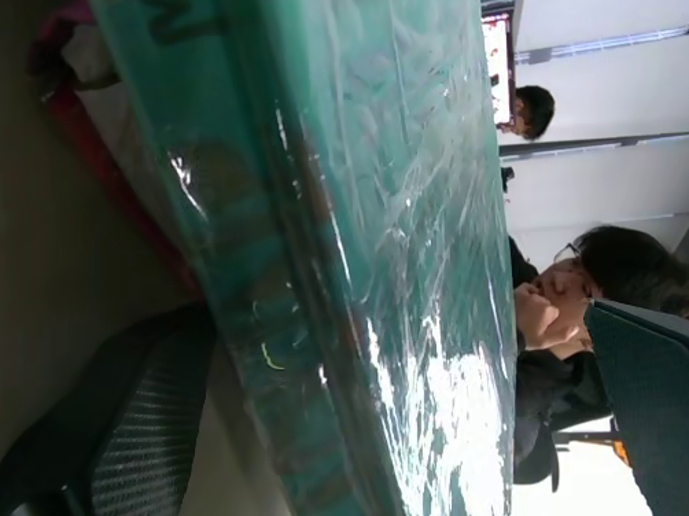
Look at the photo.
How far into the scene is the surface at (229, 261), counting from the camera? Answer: 6.5 cm.
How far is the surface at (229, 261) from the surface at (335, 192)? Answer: 1.5 cm.
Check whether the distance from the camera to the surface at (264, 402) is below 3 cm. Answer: No.
